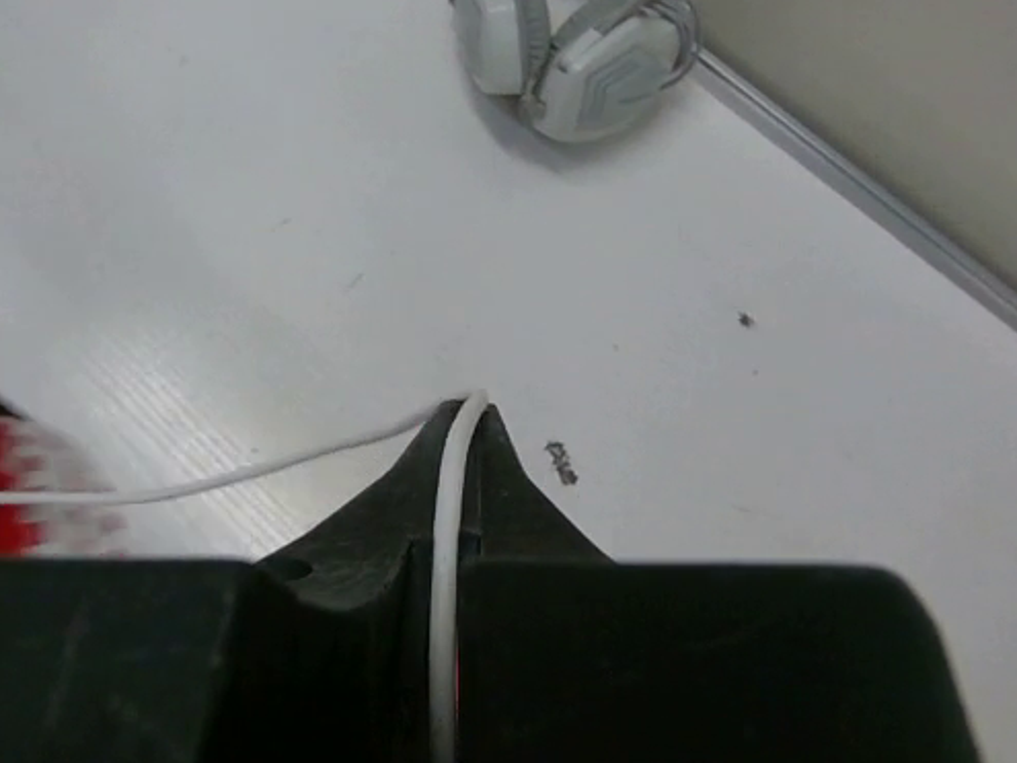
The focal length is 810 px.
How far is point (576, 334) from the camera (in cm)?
52.7
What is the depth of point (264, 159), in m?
0.549
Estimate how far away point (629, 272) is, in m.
0.553
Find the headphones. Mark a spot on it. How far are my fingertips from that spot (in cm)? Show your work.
Where the fingertips would meet: pixel (467, 421), depth ~ 14.9 cm
Headphones: pixel (584, 81), depth ~ 52.2 cm
Ahead = object depth - fingertip depth = 52.2 - 14.9 = 37.3 cm
Right of the fingertips ~ 6.1 cm
Down from the fingertips ~ -17.2 cm
Straight-line distance = sqrt(ahead**2 + right**2 + down**2) = sqrt(37.3**2 + 6.1**2 + (-17.2)**2) = 41.5 cm
